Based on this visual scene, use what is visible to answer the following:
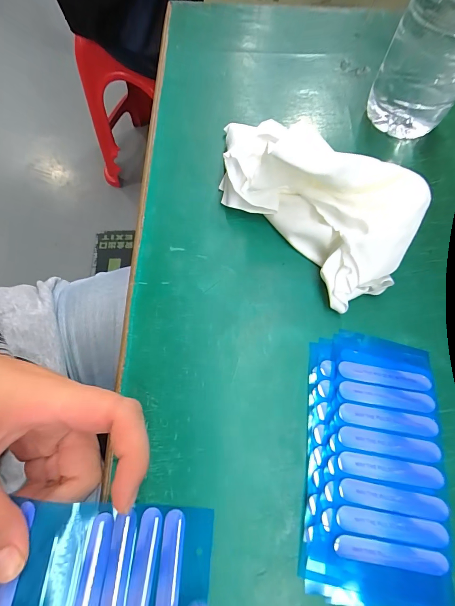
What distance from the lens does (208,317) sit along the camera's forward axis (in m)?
0.19

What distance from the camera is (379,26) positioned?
327 millimetres

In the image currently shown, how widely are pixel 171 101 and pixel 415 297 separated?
252 millimetres

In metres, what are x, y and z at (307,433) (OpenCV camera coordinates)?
(0.043, 0.071, 0.166)

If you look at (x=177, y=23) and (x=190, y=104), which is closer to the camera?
(x=190, y=104)

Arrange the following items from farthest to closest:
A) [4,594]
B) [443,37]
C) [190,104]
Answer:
1. [190,104]
2. [443,37]
3. [4,594]

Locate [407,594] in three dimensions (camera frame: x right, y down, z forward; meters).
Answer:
(0.083, 0.133, 0.140)

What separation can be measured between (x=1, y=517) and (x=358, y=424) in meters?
0.17

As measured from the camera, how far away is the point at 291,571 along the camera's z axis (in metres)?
0.14

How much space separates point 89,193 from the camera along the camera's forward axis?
4.028 ft

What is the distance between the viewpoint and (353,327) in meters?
0.19

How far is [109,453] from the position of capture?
6.39 inches

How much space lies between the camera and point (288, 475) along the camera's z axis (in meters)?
0.16

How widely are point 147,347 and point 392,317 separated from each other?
0.15 m

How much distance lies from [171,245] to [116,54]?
84.8 centimetres

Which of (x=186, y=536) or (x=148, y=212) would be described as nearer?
(x=186, y=536)

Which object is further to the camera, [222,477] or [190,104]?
[190,104]

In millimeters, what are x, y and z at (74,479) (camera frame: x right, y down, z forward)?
(-76, 88, 153)

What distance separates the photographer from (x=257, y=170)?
192 mm

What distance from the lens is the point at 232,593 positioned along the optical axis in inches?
5.50

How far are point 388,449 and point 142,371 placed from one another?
0.14 metres

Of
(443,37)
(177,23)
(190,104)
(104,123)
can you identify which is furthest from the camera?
(104,123)

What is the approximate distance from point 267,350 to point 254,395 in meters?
0.03
